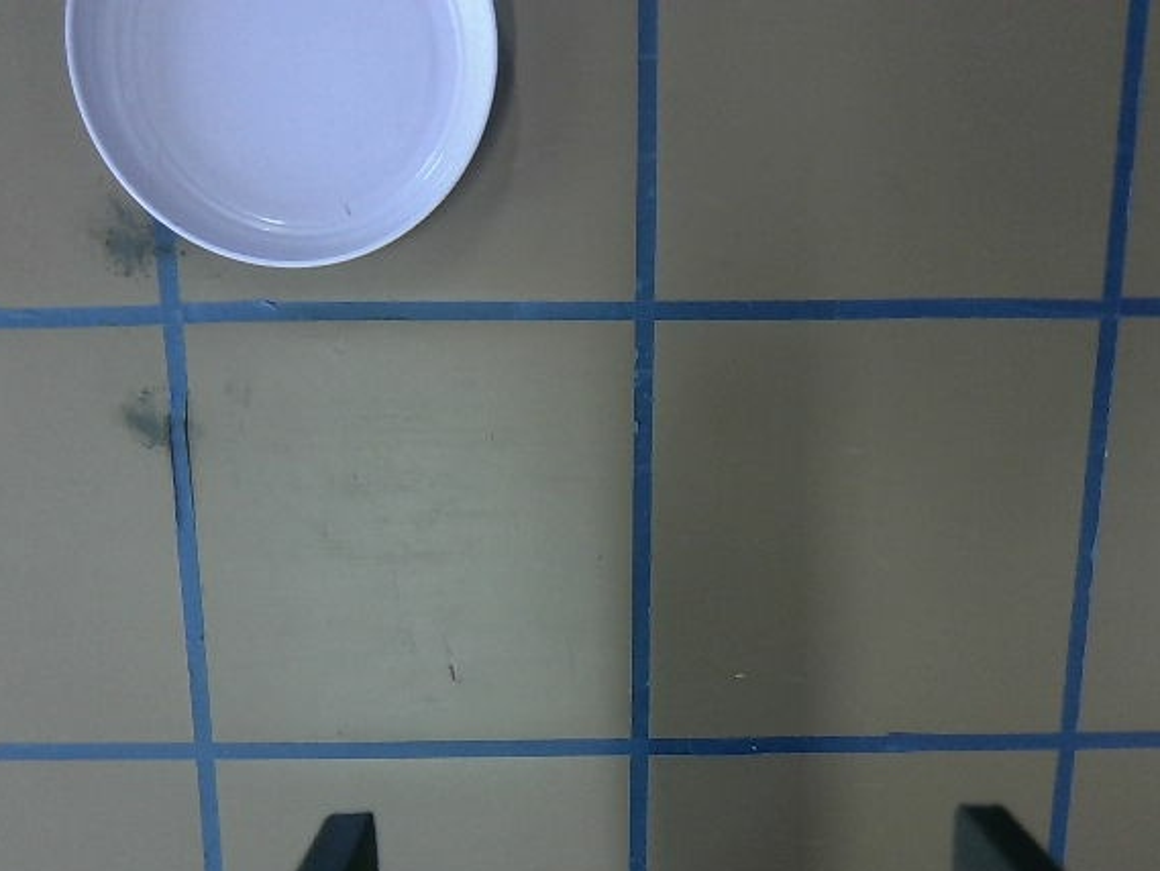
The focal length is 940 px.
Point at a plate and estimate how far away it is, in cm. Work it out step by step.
Location: (286, 131)
Edges: (90, 133), (482, 133)
Size in the image = 482 - 90 = 392 px
Actual size ≈ 18.2 cm
Distance = focal length × actual size / size in the image = 940 × 18.2 / 392 = 43.6 cm
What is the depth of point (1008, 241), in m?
0.48
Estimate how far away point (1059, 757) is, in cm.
53.4
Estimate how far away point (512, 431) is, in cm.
49.5
